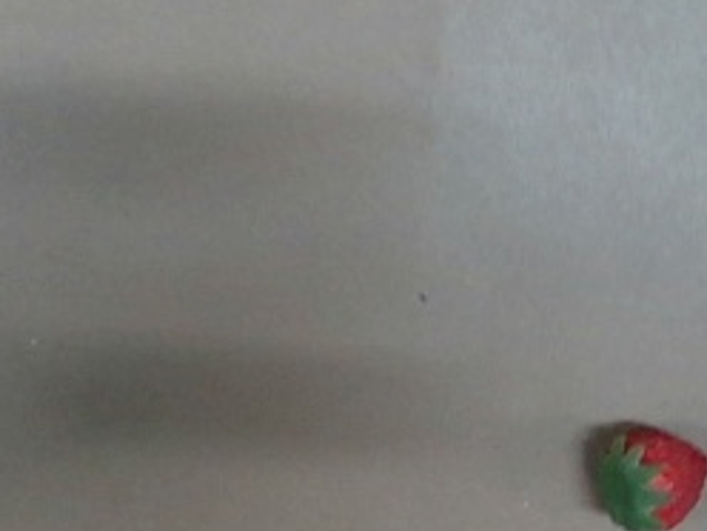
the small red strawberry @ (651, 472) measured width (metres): 0.031
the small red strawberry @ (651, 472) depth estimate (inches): 12.9
